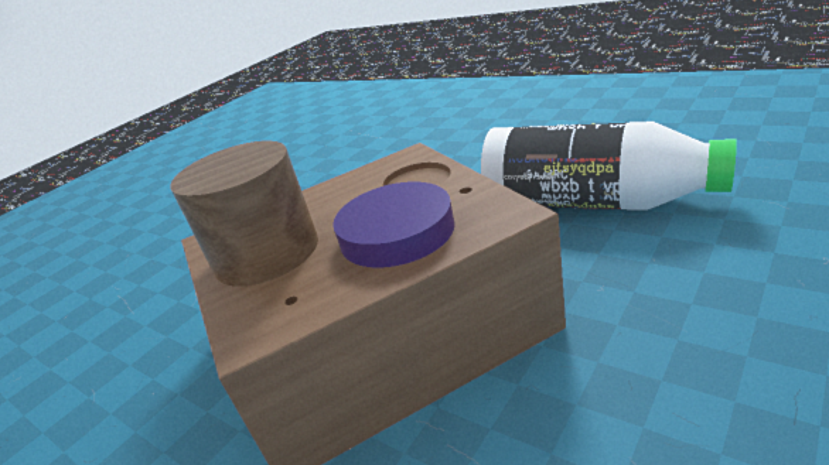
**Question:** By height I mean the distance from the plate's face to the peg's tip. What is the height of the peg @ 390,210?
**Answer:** 0.012 meters

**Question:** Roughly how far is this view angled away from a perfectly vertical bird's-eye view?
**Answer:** 59 degrees

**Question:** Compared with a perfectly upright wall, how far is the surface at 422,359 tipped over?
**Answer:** 0 degrees

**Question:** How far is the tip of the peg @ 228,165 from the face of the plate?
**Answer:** 0.047 meters

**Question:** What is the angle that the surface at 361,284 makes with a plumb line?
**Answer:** 90 degrees

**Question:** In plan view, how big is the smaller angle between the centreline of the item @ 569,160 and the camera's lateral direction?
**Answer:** 24 degrees

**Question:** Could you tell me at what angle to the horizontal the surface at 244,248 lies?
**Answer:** 90 degrees

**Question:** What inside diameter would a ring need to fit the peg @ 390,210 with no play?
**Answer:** 0.054 meters

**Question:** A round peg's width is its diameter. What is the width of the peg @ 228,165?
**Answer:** 0.053 meters

